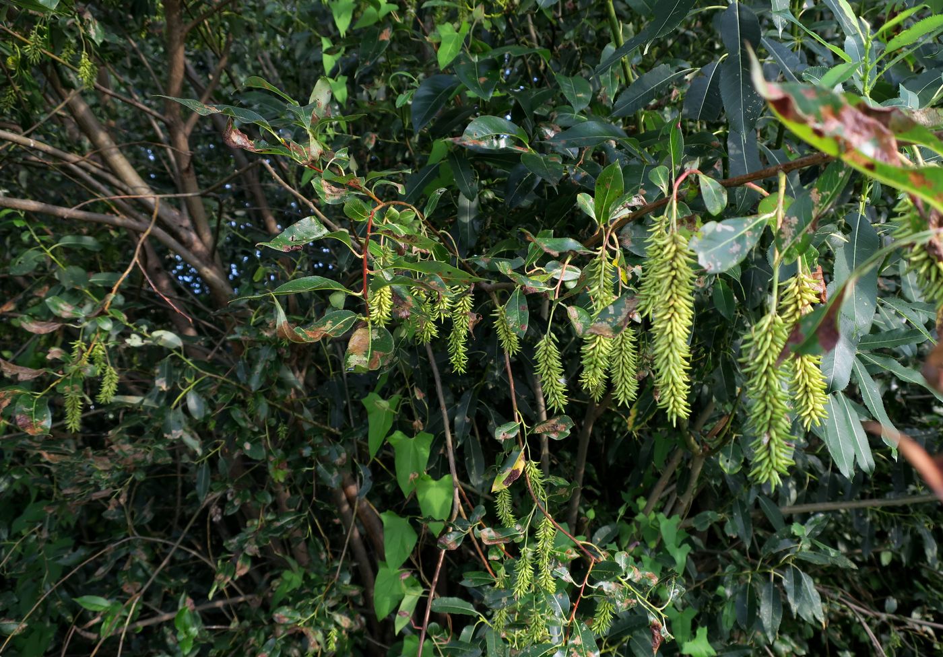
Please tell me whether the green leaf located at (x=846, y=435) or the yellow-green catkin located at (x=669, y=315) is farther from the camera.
The green leaf, I'd say.
